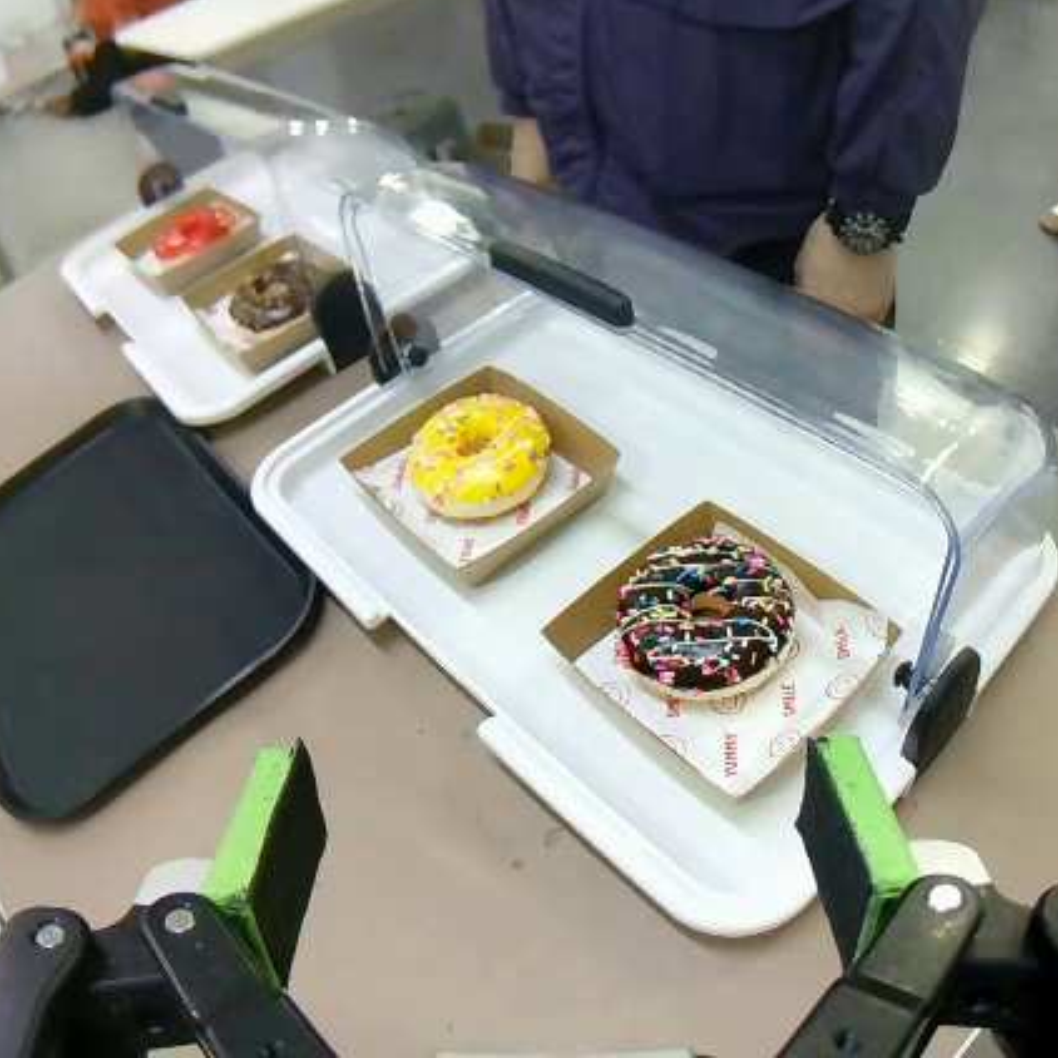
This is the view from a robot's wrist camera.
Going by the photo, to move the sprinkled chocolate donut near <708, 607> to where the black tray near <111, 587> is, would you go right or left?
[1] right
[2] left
[2] left
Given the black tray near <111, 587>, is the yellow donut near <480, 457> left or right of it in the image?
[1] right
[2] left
[1] right
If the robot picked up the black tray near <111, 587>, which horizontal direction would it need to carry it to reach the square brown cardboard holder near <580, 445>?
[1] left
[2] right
[2] right
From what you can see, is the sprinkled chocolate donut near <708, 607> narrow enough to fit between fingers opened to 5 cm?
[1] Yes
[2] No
[2] No
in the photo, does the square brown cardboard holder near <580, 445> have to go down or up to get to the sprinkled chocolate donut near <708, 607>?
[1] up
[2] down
[2] down
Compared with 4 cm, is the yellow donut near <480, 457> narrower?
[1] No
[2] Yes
[1] No
